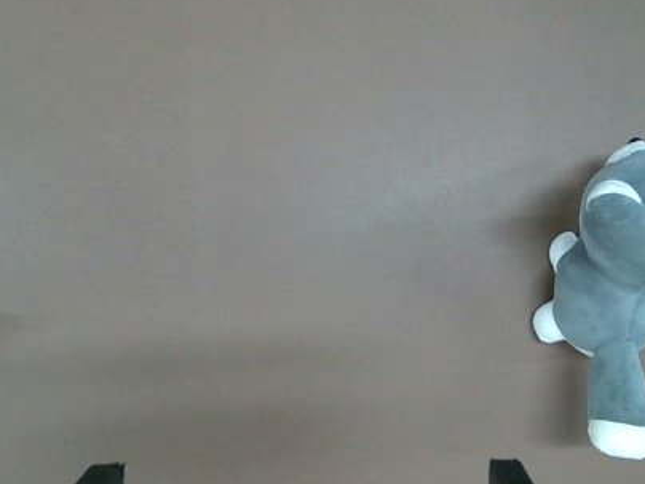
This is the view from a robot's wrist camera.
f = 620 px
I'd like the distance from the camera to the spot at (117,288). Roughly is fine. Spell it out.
sixty-three centimetres
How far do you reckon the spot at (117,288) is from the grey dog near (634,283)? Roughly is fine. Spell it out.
forty-nine centimetres
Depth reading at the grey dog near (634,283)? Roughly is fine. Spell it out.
fifty centimetres
